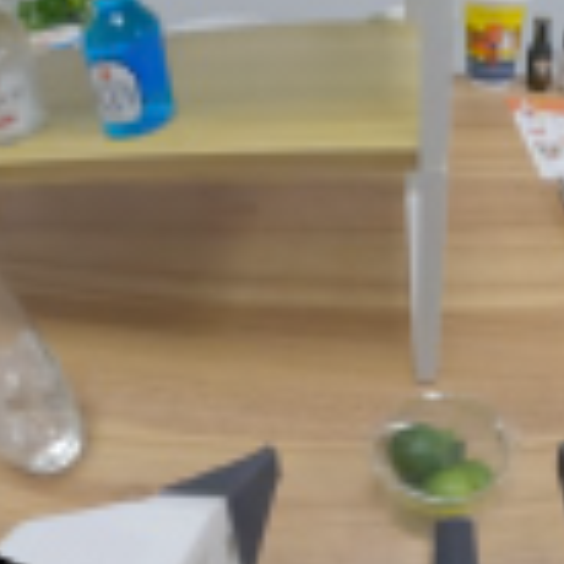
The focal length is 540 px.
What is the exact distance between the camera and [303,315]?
36.8cm

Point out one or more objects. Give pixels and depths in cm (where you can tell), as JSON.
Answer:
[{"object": "blue bottle", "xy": [125, 70], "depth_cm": 22.2}, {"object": "yellow-lidded tub", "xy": [499, 27], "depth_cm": 53.7}, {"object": "small clear glass", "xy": [444, 462]}, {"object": "long white stick", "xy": [432, 33], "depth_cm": 17.0}, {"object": "wooden table", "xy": [242, 291], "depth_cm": 39.5}]

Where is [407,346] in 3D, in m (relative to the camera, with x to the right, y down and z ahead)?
(0.079, 0.042, 0.336)

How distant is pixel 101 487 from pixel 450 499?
0.644 feet

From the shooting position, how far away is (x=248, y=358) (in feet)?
1.14

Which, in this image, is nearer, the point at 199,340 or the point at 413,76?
the point at 413,76

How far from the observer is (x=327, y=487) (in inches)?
10.73

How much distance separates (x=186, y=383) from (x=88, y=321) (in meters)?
0.10

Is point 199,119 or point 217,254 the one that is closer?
point 199,119

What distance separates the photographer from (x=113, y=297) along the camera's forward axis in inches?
16.04

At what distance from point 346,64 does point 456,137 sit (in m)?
0.28

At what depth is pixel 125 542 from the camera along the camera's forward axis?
0.290ft

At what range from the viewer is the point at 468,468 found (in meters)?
0.22

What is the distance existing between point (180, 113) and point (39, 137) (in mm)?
83

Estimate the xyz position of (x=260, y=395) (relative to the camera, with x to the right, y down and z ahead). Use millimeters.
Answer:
(-15, 69, 324)

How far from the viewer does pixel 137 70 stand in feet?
0.74

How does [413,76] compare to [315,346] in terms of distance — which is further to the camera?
[315,346]

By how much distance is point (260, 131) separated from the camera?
9.16 inches
